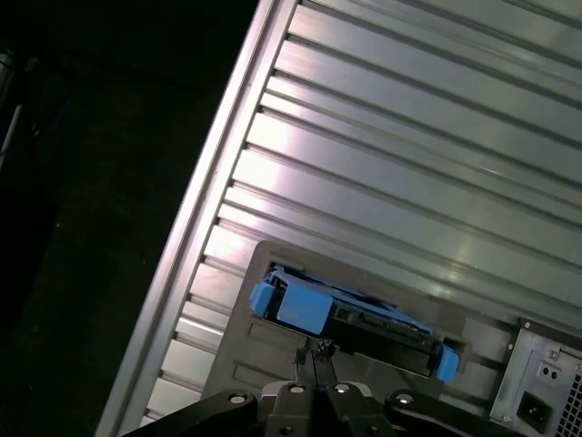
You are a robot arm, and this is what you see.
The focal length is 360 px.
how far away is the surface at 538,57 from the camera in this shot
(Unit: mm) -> 360
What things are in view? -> Blue and black plastic part, grey tray, metal box with a socket, black gripper, ridged metal surface
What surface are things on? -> They are on a ridged, silver metal surface.
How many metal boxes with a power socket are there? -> There is one, at the lower right.
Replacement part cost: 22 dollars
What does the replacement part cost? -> The replacement part costs 22 dollars.
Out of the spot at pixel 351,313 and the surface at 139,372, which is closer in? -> spot at pixel 351,313
